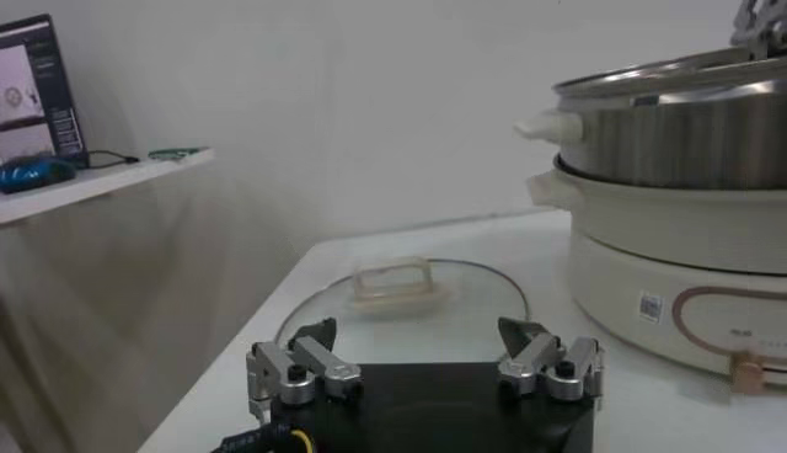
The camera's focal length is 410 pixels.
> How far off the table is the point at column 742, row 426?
0 centimetres
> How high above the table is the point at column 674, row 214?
13 centimetres
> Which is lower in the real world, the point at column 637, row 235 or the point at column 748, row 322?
The point at column 748, row 322
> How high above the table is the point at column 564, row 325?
0 centimetres
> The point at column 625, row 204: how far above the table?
13 centimetres
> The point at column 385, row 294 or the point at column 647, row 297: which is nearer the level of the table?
The point at column 385, row 294
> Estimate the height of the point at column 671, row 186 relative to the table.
15 centimetres
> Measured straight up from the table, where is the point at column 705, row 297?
7 centimetres
